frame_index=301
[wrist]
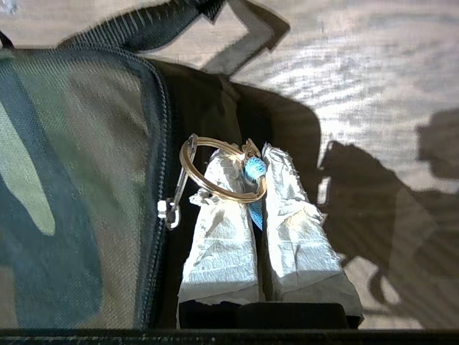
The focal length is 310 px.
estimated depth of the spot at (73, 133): 0.125 meters.
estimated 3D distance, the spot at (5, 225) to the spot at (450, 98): 0.270 meters.
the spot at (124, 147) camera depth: 0.119 meters.
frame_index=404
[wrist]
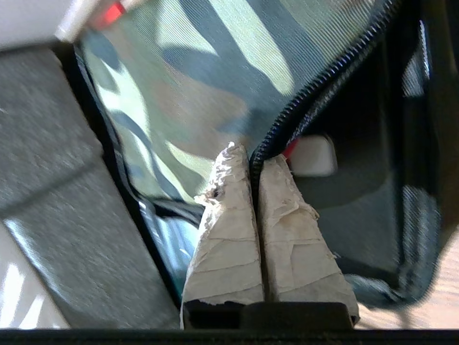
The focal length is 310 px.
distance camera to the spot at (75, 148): 0.608 meters.
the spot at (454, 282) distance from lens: 0.324 meters.
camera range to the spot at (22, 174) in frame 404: 0.550 meters.
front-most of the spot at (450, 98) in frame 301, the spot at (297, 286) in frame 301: The spot at (297, 286) in frame 301.
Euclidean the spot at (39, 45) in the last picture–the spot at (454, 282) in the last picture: 0.733 meters.
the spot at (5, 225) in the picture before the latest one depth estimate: 0.145 meters.
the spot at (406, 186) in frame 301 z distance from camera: 0.223 meters.
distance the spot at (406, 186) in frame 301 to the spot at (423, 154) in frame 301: 0.025 meters.
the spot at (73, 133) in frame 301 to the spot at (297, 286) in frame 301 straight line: 0.104 meters.
